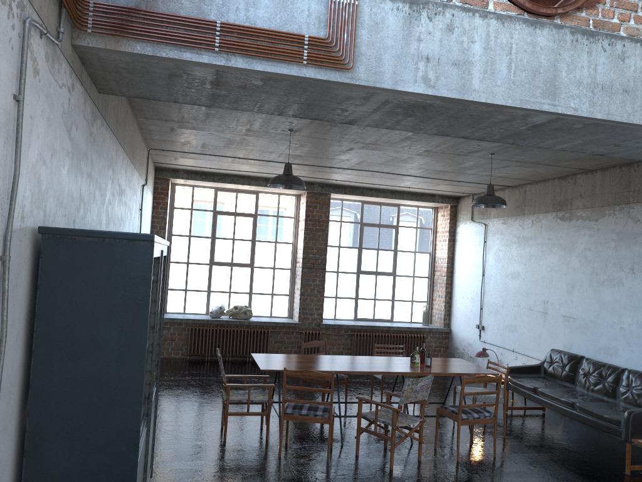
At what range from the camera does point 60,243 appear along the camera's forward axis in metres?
2.84

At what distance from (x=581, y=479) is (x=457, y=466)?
1332mm

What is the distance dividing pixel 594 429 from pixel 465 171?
4468 millimetres

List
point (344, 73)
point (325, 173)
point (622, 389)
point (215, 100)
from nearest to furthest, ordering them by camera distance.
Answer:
point (344, 73) < point (215, 100) < point (622, 389) < point (325, 173)

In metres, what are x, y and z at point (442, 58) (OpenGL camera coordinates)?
(0.86, 1.29, -3.93)

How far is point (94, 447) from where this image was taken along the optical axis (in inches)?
113

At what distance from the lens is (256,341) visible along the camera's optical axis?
38.9ft

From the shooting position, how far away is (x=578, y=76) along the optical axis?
4187 mm

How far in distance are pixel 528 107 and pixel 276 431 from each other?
16.4 feet

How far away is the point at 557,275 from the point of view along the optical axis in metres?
9.32

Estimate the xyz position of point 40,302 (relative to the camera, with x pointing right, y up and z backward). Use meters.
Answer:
(-1.42, -0.31, -2.81)

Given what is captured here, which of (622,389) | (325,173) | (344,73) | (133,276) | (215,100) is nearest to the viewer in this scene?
(133,276)

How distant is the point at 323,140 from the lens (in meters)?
7.80

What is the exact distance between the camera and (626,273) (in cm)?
786

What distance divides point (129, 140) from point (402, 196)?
730 cm

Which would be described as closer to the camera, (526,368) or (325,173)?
(526,368)

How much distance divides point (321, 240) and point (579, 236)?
5.36 metres

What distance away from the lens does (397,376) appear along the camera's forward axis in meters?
7.56

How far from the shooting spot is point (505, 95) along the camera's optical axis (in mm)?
4042

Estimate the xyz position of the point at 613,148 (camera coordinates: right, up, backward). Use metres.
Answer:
(2.72, 0.86, -5.16)

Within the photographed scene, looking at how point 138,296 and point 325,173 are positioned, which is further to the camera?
point 325,173

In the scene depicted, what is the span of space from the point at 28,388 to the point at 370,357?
542 centimetres

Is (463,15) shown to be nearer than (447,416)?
Yes
